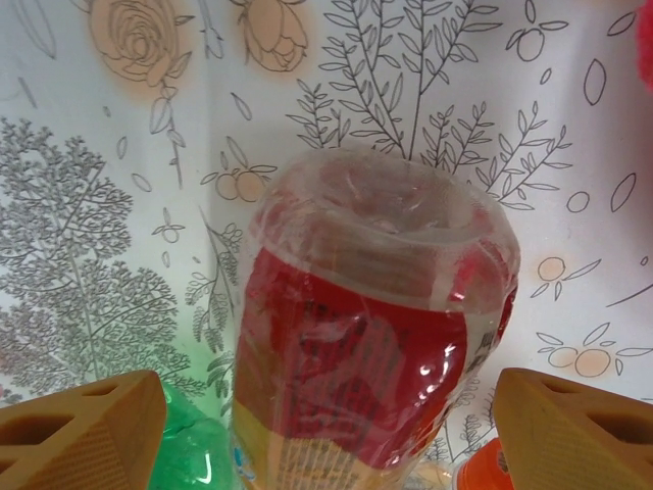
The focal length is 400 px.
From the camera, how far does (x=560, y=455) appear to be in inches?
2.73

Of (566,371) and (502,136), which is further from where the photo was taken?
(566,371)

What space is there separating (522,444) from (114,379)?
0.284 feet

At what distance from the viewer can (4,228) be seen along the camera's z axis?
151 millimetres

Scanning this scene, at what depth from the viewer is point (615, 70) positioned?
9.8 cm

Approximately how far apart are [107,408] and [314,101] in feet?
0.290

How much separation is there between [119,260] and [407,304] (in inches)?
4.74

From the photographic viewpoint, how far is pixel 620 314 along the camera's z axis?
128mm

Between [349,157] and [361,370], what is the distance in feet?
0.200

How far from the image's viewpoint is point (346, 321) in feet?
0.242

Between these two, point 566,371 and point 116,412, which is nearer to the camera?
point 116,412

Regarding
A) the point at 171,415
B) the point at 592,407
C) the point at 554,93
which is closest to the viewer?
the point at 592,407

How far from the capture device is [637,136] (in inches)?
4.08

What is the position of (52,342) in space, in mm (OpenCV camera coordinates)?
(-123, 44, 178)

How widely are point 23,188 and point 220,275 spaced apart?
76mm

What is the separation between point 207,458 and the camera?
0.437ft

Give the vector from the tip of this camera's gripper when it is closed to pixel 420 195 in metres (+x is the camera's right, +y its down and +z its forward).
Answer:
(0.023, -0.047, 0.010)

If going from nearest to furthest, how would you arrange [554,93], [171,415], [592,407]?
[592,407] < [554,93] < [171,415]

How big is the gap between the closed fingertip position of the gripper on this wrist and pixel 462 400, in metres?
0.087

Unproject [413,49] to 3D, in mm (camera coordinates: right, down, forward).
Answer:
(22, -50, 103)

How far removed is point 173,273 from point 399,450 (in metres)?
0.101

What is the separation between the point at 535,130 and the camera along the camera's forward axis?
0.351 ft

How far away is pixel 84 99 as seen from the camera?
4.83 inches

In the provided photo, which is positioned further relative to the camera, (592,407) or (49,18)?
(49,18)

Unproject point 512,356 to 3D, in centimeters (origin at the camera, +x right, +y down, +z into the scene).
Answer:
(6.6, 4.0, 14.3)

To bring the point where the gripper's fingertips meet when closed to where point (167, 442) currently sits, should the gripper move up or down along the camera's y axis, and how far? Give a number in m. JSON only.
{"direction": "down", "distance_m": 0.032}

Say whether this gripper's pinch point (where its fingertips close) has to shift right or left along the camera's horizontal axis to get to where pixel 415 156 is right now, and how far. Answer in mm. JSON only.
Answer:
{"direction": "right", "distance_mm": 25}
